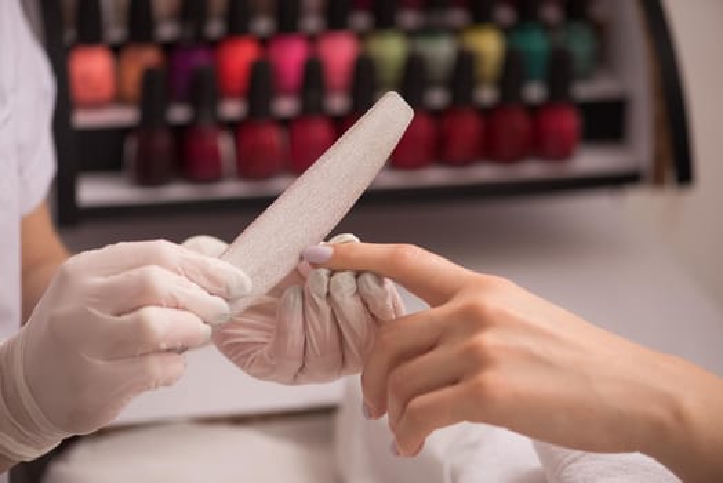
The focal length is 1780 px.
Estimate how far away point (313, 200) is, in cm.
83.6
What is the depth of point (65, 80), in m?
1.194
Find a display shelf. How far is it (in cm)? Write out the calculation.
Pixel: (388, 181)
Edges: (77, 198), (640, 164)
Size in pixels = √((640 − 77)² + (198 − 164)²) = 564 px
Physical size ≈ 40.5 cm
Distance from the camera = focal length × physical size / size in pixels = 1780 × 40.5 / 564 = 127.8 cm
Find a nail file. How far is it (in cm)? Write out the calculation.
Pixel: (318, 198)
Edges: (232, 311), (406, 104)
Size in pixels = √((406 − 232)² + (311 − 104)²) = 270 px
Physical size ≈ 12.7 cm
Distance from the camera = focal length × physical size / size in pixels = 1780 × 12.7 / 270 = 83.7 cm
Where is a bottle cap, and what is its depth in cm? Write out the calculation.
Pixel: (261, 90)
Edges: (258, 117), (262, 60)
Size in pixels = √((262 − 258)² + (117 − 60)²) = 57 px
Physical size ≈ 4.0 cm
Distance from the camera = focal length × physical size / size in pixels = 1780 × 4.0 / 57 = 124.9 cm
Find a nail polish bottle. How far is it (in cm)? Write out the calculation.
Pixel: (260, 130)
Edges: (260, 178), (261, 60)
Size in pixels = √((261 − 260)² + (178 − 60)²) = 118 px
Physical size ≈ 8.3 cm
Distance from the camera = focal length × physical size / size in pixels = 1780 × 8.3 / 118 = 125.2 cm
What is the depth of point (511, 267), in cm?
131.1
